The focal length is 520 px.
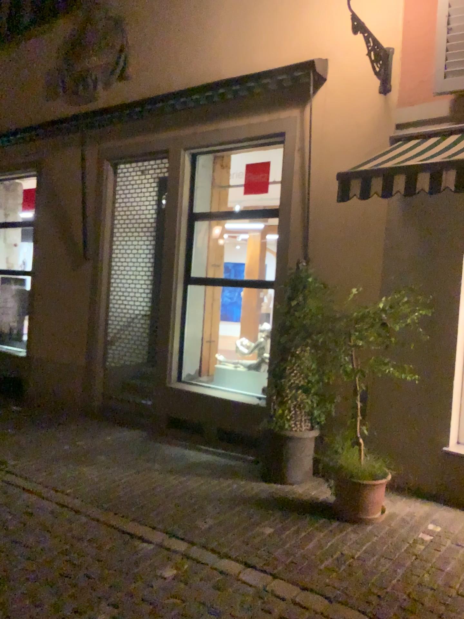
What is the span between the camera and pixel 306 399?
4.18m

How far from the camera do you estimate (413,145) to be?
425 centimetres

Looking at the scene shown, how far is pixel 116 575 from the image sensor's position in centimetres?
327

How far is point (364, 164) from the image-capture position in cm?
404

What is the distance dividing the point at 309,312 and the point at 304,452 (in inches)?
45.5

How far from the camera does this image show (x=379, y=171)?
3.83 m

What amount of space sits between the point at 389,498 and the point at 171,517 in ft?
6.62

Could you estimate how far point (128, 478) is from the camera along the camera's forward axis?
4895 mm

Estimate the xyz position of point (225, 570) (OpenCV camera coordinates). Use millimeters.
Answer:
(-41, 1741, 3387)

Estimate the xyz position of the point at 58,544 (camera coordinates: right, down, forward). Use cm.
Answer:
(-121, 169, 364)

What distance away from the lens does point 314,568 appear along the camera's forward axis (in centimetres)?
344

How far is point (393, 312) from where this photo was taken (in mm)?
3930

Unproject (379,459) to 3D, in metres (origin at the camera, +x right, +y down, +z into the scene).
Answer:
(1.23, 1.30, 4.32)

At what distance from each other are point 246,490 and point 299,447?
73cm

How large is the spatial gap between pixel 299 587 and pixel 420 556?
3.15 feet

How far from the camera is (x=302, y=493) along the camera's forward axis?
4328 millimetres
